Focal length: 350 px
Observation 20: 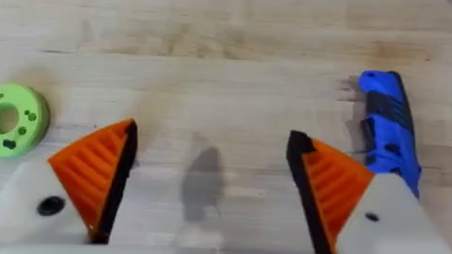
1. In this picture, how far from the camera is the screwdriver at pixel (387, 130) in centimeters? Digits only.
37.5
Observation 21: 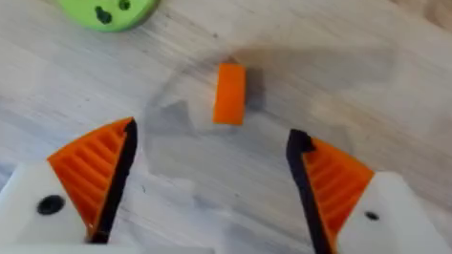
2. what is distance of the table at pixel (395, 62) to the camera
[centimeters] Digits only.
31.0
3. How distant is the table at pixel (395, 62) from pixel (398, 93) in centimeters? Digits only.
2.8
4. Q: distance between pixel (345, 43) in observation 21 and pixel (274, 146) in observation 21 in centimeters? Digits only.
10.9
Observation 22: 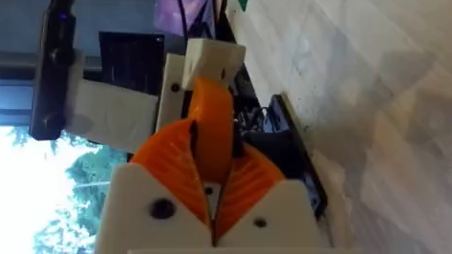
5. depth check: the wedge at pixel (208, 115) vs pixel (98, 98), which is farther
pixel (98, 98)
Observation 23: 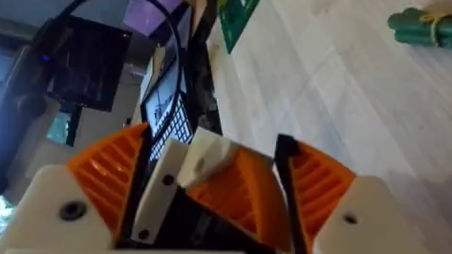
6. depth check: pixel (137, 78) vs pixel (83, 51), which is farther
pixel (137, 78)
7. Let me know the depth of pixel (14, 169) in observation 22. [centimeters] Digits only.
297.6
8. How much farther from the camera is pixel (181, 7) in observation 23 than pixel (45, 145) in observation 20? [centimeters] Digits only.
102.1
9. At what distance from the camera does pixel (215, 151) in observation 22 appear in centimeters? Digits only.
18.3
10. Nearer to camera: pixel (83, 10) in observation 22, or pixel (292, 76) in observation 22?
pixel (292, 76) in observation 22
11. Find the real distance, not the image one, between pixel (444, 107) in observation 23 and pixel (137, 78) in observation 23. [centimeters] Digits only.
196.5
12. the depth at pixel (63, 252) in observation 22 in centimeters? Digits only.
279.2
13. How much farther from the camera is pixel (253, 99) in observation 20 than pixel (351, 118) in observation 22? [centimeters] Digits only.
5.7
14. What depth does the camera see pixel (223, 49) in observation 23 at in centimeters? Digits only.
71.1
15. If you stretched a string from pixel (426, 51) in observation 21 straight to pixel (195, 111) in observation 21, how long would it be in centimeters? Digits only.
20.7
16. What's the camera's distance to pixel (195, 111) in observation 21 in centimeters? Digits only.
31.3
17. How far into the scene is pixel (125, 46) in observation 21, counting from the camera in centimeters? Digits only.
30.3
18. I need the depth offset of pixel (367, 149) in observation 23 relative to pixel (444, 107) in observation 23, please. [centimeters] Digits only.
5.9
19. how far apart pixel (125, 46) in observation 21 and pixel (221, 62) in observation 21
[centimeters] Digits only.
8.6
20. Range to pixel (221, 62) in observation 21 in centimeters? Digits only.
30.7
